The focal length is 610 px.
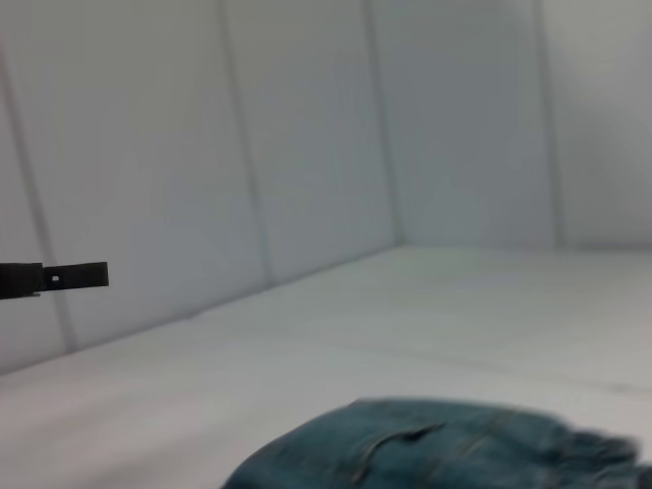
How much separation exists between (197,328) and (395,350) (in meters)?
0.372

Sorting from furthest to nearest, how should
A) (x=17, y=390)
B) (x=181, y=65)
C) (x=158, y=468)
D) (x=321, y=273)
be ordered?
(x=321, y=273)
(x=181, y=65)
(x=17, y=390)
(x=158, y=468)

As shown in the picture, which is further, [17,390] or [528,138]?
[528,138]

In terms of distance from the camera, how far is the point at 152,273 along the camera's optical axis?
101.4 centimetres

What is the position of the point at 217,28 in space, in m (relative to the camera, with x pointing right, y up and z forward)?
(-0.199, 0.378, 1.077)

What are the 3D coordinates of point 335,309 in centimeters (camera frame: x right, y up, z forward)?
(0.5, -9.8, 95.8)

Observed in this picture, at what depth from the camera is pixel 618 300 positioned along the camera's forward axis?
2.629ft

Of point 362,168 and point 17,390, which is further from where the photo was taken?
point 362,168

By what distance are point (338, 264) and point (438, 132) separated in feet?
1.121

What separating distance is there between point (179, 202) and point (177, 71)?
216mm

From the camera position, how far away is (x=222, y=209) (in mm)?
1094

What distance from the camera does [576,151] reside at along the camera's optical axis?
1.098 meters

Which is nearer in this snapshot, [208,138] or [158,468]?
[158,468]

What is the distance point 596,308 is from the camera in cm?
78.0

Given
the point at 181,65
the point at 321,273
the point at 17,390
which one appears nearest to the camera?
the point at 17,390

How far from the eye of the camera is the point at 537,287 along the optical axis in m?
0.913

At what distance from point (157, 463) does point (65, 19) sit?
690mm

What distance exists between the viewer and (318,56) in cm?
122.6

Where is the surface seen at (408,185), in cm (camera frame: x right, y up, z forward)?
(16.6, 13.3, 135.7)

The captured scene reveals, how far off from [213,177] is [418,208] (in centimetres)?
48.3

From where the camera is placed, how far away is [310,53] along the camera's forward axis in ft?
3.977

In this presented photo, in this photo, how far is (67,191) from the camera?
922 millimetres

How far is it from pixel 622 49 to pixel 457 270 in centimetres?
44.9
